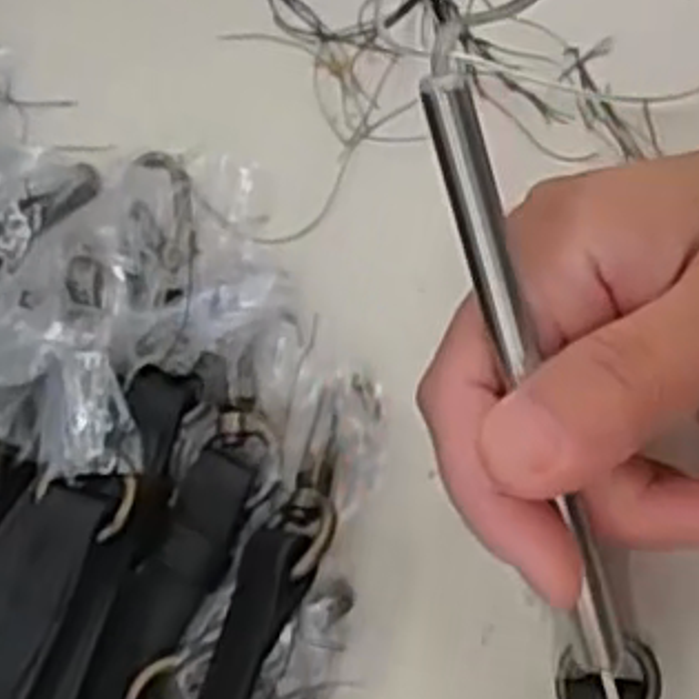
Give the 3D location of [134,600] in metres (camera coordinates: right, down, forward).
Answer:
(-0.049, 0.057, 0.292)

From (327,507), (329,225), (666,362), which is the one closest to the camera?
(666,362)

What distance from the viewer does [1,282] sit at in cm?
30.5

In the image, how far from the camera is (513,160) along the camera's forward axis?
347mm

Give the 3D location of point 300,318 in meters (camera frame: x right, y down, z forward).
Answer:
(-0.013, -0.008, 0.329)

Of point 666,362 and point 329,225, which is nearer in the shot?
point 666,362

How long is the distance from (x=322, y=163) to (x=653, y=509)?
155 mm

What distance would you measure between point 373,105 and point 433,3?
0.040 m

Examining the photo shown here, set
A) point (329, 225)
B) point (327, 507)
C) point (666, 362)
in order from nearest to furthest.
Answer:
1. point (666, 362)
2. point (327, 507)
3. point (329, 225)

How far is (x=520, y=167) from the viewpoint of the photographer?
0.346 metres

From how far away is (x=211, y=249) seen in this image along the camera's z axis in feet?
1.076

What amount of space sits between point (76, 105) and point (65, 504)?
134mm

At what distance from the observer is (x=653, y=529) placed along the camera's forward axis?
9.50 inches

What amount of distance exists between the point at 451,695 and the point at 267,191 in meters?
0.146

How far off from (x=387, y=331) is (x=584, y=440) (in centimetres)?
11.2

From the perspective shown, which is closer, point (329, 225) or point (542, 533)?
point (542, 533)

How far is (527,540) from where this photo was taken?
22.9cm

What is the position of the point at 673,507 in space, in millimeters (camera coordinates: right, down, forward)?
(64, 31, 241)

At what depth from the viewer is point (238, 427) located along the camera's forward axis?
29.7cm

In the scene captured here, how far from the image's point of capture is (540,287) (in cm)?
22.9

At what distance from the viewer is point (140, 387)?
30.5cm

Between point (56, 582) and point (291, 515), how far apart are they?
53mm
